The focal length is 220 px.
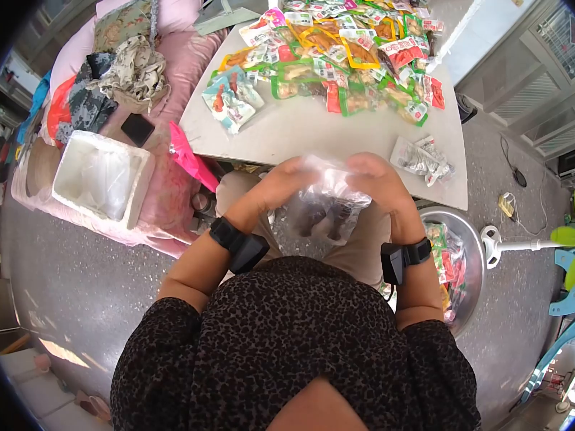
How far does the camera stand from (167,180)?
22.19 inches

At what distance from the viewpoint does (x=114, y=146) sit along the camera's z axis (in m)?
0.447

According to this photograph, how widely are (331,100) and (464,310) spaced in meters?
1.129

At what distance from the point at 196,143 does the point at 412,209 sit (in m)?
0.477

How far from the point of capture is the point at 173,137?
48.0cm

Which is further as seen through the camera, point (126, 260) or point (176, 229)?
point (126, 260)

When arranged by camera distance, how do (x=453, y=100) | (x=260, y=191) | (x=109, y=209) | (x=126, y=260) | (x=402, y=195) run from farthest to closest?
(x=126, y=260) > (x=453, y=100) > (x=109, y=209) > (x=260, y=191) > (x=402, y=195)

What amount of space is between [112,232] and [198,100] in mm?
466

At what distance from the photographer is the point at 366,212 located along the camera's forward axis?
0.491 metres

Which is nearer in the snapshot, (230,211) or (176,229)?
(230,211)

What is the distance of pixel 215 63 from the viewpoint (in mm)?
510

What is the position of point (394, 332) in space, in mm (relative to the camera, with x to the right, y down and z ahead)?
(123, 139, 209)

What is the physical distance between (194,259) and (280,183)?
6.78 inches

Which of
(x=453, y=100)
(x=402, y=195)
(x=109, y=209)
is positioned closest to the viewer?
(x=402, y=195)

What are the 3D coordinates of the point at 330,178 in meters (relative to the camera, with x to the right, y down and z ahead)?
(0.064, -0.056, 0.326)

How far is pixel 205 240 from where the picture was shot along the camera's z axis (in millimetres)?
317

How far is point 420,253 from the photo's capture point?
29.2 cm

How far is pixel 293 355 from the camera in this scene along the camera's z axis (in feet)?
0.565

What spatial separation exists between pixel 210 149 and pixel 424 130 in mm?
552

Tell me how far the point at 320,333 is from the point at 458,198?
20.62 inches

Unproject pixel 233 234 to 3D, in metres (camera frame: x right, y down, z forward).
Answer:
(-0.082, 0.029, 0.325)

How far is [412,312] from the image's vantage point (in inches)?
11.65

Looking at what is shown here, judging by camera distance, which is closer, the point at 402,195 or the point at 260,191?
the point at 402,195
